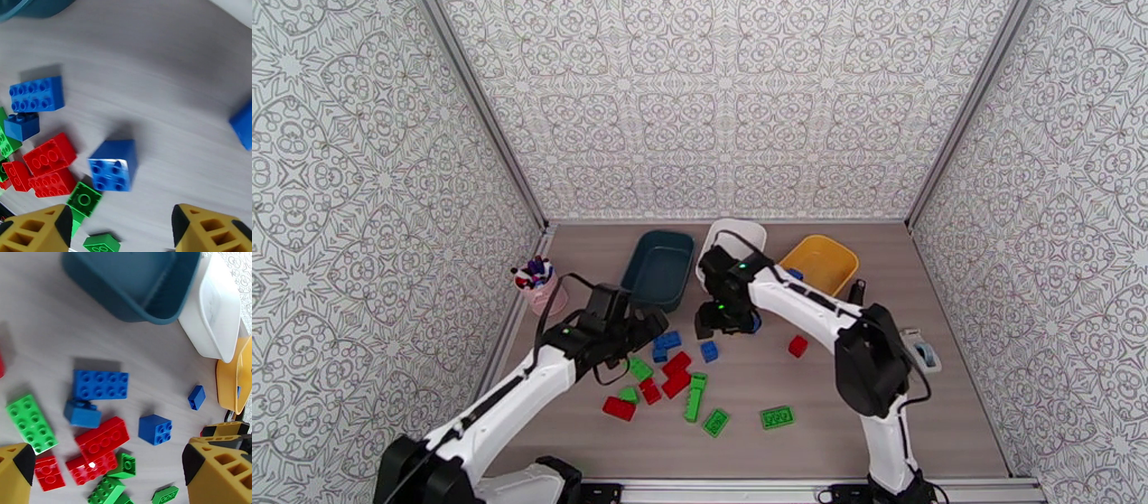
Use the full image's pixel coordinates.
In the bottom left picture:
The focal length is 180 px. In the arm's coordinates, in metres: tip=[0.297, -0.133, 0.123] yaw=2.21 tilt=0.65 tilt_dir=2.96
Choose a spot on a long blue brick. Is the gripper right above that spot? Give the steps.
Long blue brick: at (101, 384)
Going straight down, the gripper lands at: (54, 412)
Error right in the image ≈ 0.047 m
Error up in the image ≈ 0.032 m
Image right, in the arm's axes = (cos(yaw), sin(yaw)) = (cos(2.21), sin(2.21)) = (-0.597, 0.803)
Image up, in the arm's axes = (-sin(yaw), cos(yaw)) = (-0.803, -0.597)
Move = error right × image right + error up × image up = 0.047 × (-0.597, 0.803) + 0.032 × (-0.803, -0.597) = (-0.054, 0.019) m
New position = tip + move = (0.297, -0.133) + (-0.054, 0.019) = (0.243, -0.114) m
Distance to move = √((-0.054)² + 0.019²) = 0.057 m
Lined up (within 0.02 m)? 0.057 ≥ 0.02, so no
